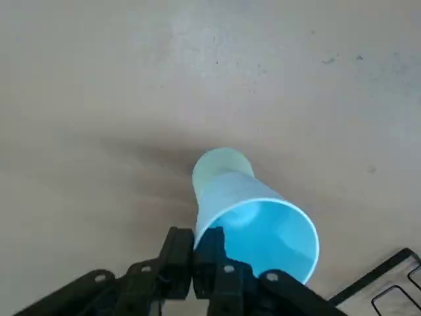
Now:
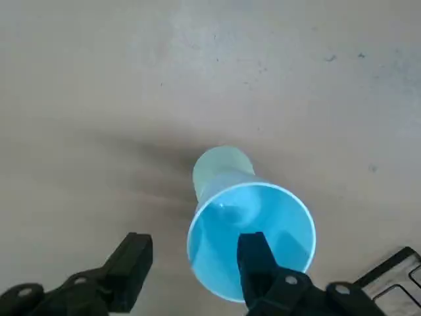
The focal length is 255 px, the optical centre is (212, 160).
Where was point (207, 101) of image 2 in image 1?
[207, 102]
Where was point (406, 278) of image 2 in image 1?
[405, 279]
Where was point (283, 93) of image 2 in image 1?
[282, 95]
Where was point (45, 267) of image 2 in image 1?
[45, 268]
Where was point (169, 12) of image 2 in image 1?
[169, 15]
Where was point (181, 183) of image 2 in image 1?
[181, 184]
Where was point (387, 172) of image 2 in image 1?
[385, 173]
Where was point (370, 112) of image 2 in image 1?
[368, 114]
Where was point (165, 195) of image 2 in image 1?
[165, 197]
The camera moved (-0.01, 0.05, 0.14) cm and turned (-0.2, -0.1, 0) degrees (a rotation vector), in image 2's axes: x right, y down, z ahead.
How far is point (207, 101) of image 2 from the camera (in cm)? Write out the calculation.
Same point in image 1: (207, 102)
Lens distortion: small
Without the rotation = (207, 102) rotated by (0.2, 0.1, 0) degrees = (207, 101)
Shift in x = 207 - 207 = 0 px, too small to triangulate
Depth ~ 28.7 cm
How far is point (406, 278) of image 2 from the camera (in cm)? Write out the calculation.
Same point in image 1: (405, 279)
Lens distortion: small
Without the rotation = (405, 279) rotated by (0.2, 0.1, 0) degrees = (405, 278)
Shift in x = 405 - 406 = -1 px, too small to triangulate
Depth ~ 34.8 cm
